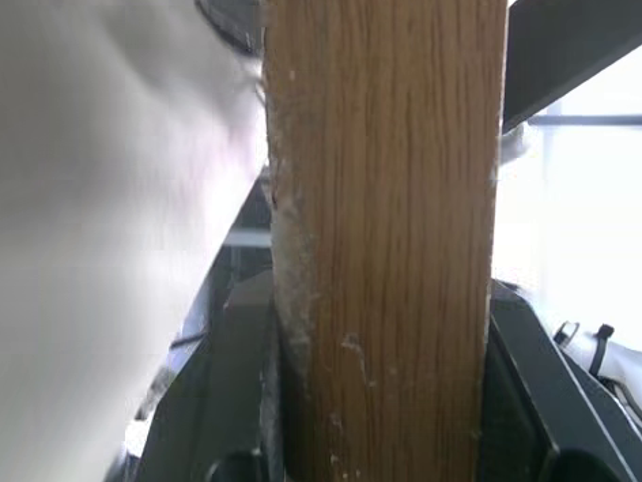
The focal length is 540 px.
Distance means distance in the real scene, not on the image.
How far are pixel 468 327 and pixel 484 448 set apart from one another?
0.63 inches

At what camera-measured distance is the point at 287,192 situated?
0.210 ft

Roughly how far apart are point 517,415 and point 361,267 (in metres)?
0.024

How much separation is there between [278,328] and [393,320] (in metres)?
0.015

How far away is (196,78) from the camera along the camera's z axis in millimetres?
217

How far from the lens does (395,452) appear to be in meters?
0.069

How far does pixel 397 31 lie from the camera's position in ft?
0.199

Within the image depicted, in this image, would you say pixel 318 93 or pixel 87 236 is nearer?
pixel 318 93

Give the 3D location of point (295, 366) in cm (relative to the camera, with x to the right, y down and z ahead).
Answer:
(-0.3, 1.6, 6.7)

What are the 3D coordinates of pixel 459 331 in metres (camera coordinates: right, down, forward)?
(0.017, 0.011, 0.065)

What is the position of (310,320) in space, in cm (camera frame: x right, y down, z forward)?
(-0.1, 1.0, 6.5)

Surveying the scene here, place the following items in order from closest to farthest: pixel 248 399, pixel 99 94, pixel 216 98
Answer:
pixel 248 399 → pixel 99 94 → pixel 216 98

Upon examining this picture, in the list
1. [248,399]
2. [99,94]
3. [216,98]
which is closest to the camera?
[248,399]

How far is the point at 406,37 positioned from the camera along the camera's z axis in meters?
0.061

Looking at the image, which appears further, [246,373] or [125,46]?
[125,46]

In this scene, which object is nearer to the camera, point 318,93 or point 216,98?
point 318,93

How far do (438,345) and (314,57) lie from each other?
1.45 inches

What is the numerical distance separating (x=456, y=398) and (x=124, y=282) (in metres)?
0.137

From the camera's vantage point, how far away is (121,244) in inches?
6.82

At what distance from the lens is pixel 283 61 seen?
0.203ft

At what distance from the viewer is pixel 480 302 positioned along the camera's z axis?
65 mm

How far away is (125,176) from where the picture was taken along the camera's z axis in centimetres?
17.1

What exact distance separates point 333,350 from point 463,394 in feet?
0.055
